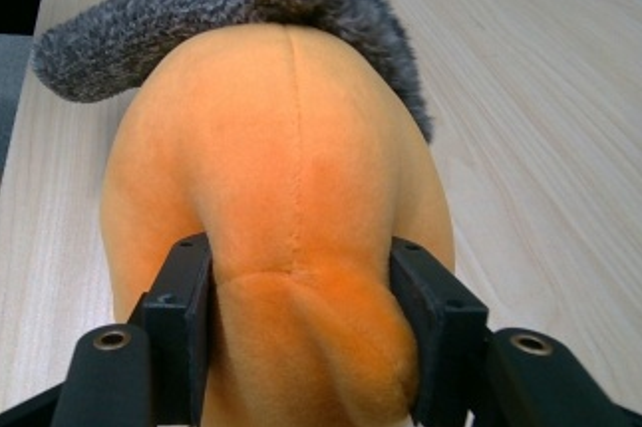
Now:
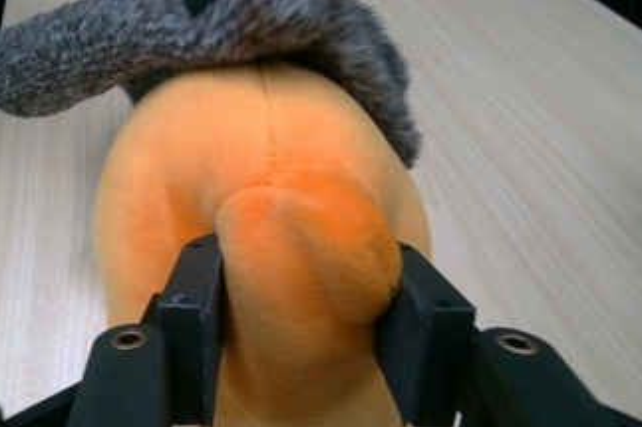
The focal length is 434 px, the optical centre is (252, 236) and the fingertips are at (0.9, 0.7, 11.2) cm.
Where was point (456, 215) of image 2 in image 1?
[492, 175]
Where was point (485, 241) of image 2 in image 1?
[524, 201]
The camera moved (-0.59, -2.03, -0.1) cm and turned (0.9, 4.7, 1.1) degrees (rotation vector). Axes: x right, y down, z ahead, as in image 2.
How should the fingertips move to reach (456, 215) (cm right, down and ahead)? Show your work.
In image 1: (492, 175)
Lens distortion: small
With the camera's turn undone = (492, 175) rotated by (-0.9, -4.7, -1.1) degrees = (446, 180)
Disparity in y = 180 - 215 = -35 px
Pixels from centre = 180 - 236 = -56 px
Depth = (focal length · move down - pixels from centre · move ahead) / disparity = (434 · (-2.03) - (-56) · (-0.1)) / (-35) = (-881.02 - 5.6) / (-35) = -886.62 / (-35) = 25.3 cm
Right of the camera = (x - centre x) · depth / focal length = (456 - 252) · 25.3 / 434 = 11.9 cm
Down from the camera = (y - centre y) · depth / focal length = (215 - 236) · 25.3 / 434 = -1.2 cm
Offset = (right, down, depth) - fingertips = (11.9, -1.2, 25.3) - (0.9, 0.7, 11.2) = (11.0, -1.9, 14.1) cm
Between the fingers? no
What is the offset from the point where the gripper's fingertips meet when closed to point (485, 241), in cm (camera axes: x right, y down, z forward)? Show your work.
In image 1: (524, 201)
Lens distortion: small
With the camera's turn undone = (524, 201) rotated by (-0.9, -4.7, -1.1) degrees = (476, 205)
Disparity in y = 205 - 241 = -36 px
Pixels from centre = 205 - 236 = -31 px
Depth = (focal length · move down - pixels from centre · move ahead) / disparity = (434 · (-2.03) - (-31) · (-0.1)) / (-36) = (-881.02 - 3.1) / (-36) = -884.12 / (-36) = 24.6 cm
Right of the camera ≈ 13.4 cm
Down from the camera ≈ 0.3 cm
Offset = (right, down, depth) - fingertips = (13.4, 0.3, 24.6) - (0.9, 0.7, 11.2) = (12.5, -0.4, 13.4) cm
Between the fingers? no
